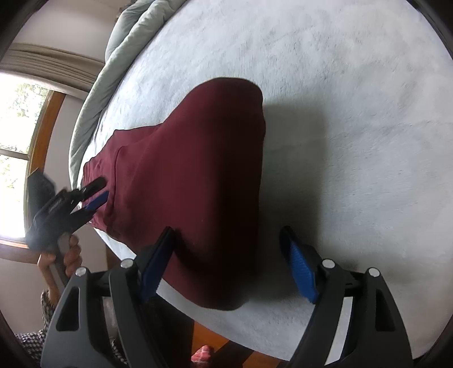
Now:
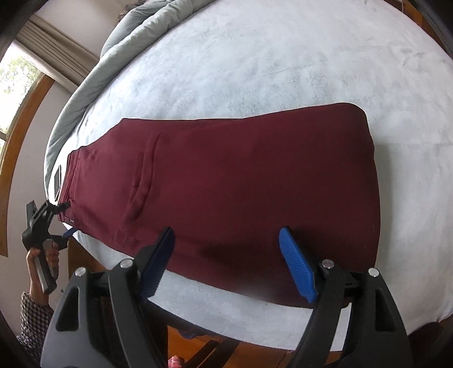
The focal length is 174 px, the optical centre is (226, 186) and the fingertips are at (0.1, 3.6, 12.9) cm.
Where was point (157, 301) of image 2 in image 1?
[172, 303]
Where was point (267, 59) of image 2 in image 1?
[262, 28]
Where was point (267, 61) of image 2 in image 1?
[262, 31]
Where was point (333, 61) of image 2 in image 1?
[339, 16]
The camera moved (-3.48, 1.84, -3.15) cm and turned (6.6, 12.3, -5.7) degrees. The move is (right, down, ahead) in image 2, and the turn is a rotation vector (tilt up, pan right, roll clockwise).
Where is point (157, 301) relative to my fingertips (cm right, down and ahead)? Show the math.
Same point in image 1: (172, 303)
Lens distortion: large, but it has little effect on this depth
With the camera's turn undone = (172, 303) rotated by (-6.6, -12.3, 5.7) degrees = (104, 341)
Shift in x = 104 - 157 = -53 px
Pixels from centre = 104 - 226 = -122 px
Depth = (focal length · move right - pixels from centre · move ahead) / shift = (174 · (-3.48) - (-122) · (-3.15)) / (-53) = (-605.52 - 384.3) / (-53) = -989.82 / (-53) = 18.7 cm
Right of the camera ≈ -9.6 cm
Down from the camera ≈ 15.9 cm
Offset = (right, down, depth) - fingertips = (-9.6, 15.9, 18.7) - (0.1, 3.6, 12.9) = (-9.7, 12.3, 5.8) cm
Would closing now pinch that exact spot? no
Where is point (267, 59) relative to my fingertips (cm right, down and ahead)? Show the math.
Same point in image 1: (262, 28)
Lens distortion: too large to triangulate
Depth ≈ 21.2 cm
Right of the camera ≈ 6.5 cm
Down from the camera ≈ -20.1 cm
Offset = (right, down, depth) - fingertips = (6.5, -20.1, 21.2) - (0.1, 3.6, 12.9) = (6.4, -23.7, 8.3) cm
Would closing now pinch that exact spot? no
